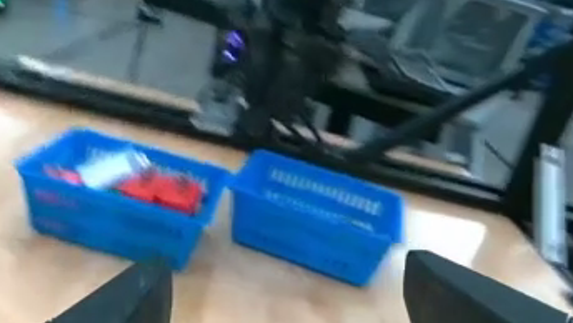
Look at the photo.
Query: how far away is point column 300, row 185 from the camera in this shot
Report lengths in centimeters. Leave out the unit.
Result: 55.3
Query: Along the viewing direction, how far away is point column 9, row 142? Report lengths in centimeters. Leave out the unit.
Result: 54.7
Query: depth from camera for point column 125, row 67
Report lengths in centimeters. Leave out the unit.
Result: 399.6
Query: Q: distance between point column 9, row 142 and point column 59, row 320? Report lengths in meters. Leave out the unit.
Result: 0.544
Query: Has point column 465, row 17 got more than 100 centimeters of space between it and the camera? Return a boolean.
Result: true
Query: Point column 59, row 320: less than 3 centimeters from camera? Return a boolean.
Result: false
